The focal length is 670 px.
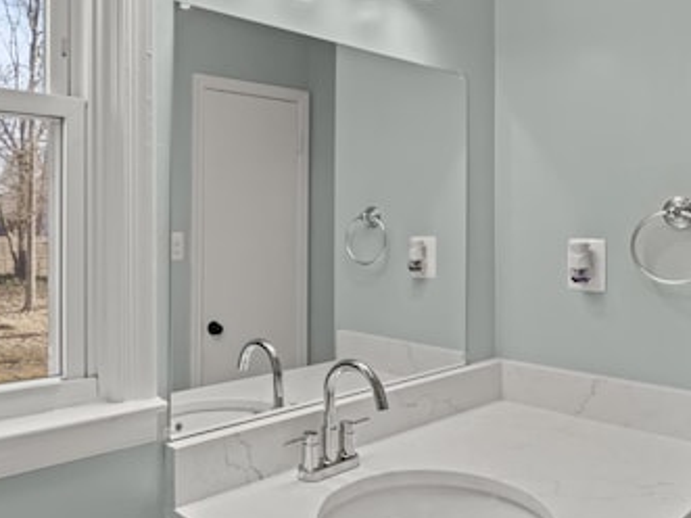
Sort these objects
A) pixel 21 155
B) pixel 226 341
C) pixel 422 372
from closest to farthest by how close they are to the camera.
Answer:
1. pixel 21 155
2. pixel 226 341
3. pixel 422 372

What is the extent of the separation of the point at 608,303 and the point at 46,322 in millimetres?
1421

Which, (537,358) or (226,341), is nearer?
(226,341)

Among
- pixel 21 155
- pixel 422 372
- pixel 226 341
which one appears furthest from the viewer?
pixel 422 372

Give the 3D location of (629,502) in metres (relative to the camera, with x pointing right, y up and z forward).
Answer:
(0.51, -0.45, 1.37)

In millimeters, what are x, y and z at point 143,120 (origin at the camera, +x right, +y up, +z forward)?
(-370, 253, 1172)

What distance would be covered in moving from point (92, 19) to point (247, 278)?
0.59m

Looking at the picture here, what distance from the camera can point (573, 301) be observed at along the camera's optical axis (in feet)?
6.42

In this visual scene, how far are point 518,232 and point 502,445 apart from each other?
2.17 feet

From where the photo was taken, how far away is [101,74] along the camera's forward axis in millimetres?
1140

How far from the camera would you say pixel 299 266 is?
1523 millimetres

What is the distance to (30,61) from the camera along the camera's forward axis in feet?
3.59

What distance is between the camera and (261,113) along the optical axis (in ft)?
4.66

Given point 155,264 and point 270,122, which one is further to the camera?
point 270,122

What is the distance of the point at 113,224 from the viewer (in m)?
1.15

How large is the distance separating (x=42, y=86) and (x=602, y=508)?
1.26m

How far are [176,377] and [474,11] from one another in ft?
4.51

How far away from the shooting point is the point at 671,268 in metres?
1.80

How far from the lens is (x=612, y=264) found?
188 centimetres

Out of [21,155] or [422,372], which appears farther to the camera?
[422,372]

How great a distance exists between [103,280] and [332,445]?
0.60m

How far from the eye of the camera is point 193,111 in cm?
128

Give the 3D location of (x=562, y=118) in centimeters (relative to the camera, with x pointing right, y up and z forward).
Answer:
(58, 39, 195)
